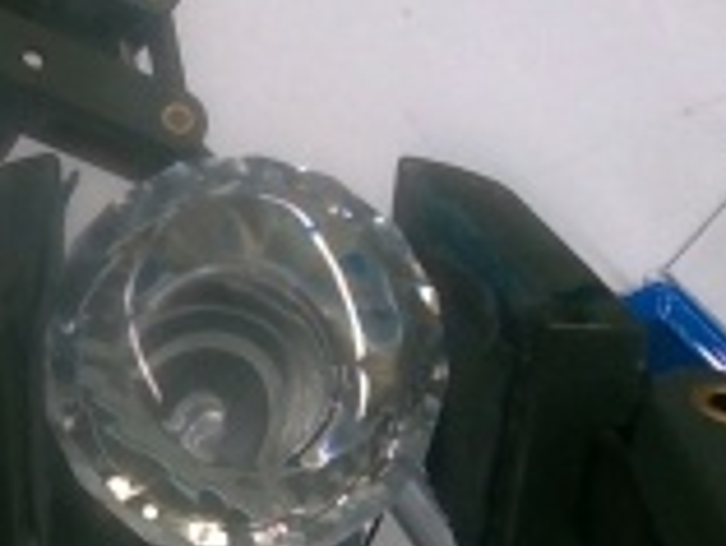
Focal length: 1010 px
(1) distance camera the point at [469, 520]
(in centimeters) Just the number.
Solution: 9.0
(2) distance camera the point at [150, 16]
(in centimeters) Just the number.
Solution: 15.1
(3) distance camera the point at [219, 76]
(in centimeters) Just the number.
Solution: 32.6
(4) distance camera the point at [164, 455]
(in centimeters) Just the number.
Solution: 8.2
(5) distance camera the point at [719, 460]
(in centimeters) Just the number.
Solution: 7.1
